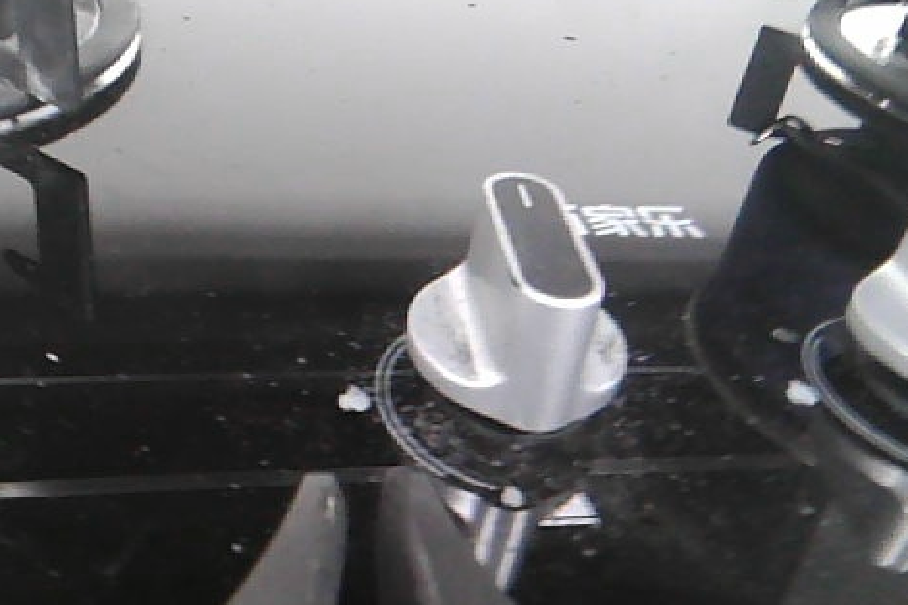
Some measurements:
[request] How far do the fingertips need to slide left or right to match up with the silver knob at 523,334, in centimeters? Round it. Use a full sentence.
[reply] In the left-right direction, the silver knob at 523,334 is displaced from the claw by 3 centimeters to the right.
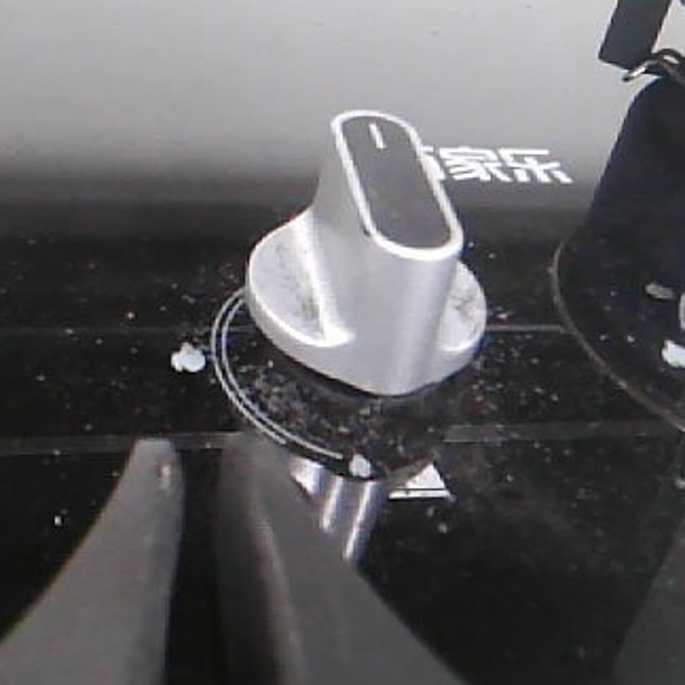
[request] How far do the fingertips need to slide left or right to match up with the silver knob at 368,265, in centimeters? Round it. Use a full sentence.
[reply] In the left-right direction, the silver knob at 368,265 is displaced from the claw by 3 centimeters to the right.
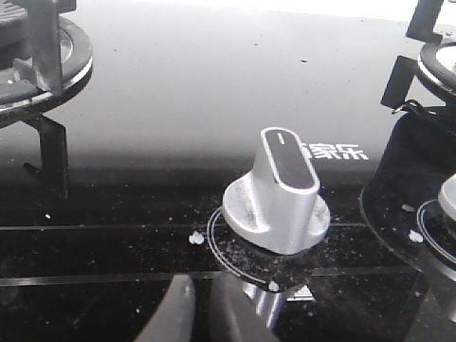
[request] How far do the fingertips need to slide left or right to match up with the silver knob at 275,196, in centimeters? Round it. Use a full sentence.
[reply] In the left-right direction, the silver knob at 275,196 is displaced from the claw by 3 centimeters to the right.
